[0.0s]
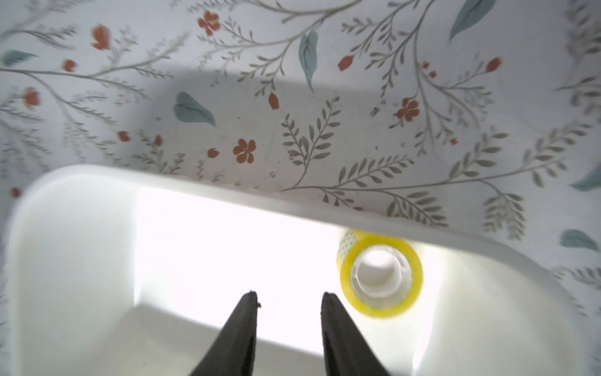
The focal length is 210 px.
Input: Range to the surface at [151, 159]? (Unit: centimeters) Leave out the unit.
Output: 15.0
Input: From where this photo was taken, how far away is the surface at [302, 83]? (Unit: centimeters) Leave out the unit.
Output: 13.2
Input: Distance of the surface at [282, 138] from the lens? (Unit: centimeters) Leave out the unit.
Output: 13.8
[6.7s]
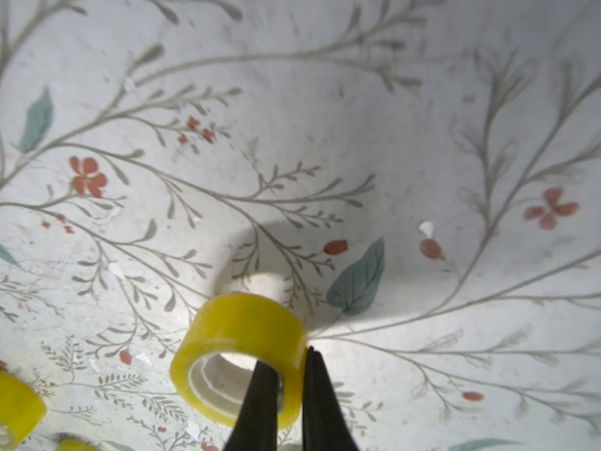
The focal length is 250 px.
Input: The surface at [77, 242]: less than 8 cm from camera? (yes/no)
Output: no
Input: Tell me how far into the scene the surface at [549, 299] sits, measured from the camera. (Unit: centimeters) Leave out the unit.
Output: 8.8
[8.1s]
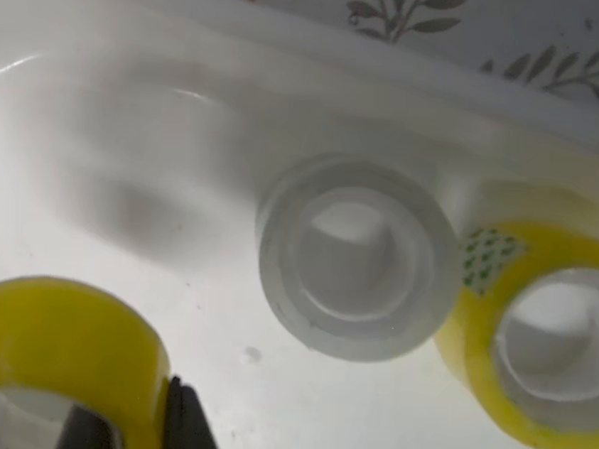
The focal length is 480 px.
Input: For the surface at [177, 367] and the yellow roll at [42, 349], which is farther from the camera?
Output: surface at [177, 367]
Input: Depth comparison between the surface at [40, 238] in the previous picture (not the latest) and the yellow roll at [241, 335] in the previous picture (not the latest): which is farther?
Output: surface at [40, 238] in the previous picture (not the latest)
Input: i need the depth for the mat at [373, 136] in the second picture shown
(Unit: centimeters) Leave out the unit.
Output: 7.4
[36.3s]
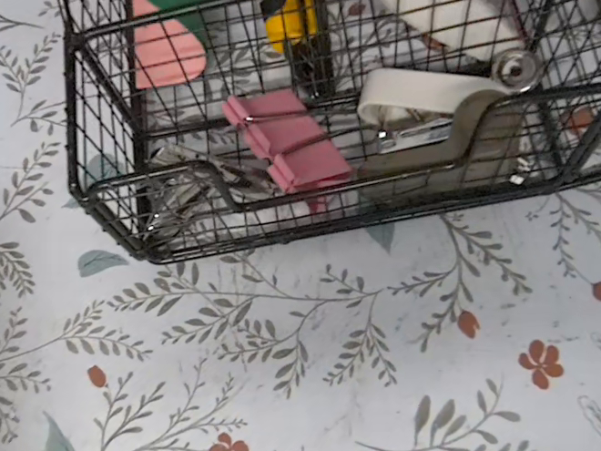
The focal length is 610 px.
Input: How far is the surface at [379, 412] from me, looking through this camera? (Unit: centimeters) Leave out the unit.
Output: 24.0
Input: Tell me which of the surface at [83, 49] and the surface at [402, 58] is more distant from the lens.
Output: surface at [402, 58]
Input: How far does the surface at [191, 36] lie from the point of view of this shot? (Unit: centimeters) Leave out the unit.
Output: 28.9
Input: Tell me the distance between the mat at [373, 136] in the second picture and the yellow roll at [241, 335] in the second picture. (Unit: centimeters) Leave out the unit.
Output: 7.1
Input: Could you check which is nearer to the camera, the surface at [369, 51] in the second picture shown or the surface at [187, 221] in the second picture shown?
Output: surface at [369, 51] in the second picture shown
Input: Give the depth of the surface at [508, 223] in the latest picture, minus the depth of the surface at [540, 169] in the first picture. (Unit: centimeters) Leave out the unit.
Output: 14.1
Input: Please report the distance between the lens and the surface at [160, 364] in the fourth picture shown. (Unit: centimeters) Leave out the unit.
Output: 25.7
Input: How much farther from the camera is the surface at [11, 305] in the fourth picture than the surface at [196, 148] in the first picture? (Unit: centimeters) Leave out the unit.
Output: 12.9
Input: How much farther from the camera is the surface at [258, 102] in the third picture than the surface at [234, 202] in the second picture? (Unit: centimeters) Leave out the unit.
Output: 4.6
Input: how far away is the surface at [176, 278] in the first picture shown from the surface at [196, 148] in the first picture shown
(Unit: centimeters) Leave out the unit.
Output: 9.0
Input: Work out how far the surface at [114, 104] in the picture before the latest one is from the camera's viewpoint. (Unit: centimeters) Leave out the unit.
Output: 12.8
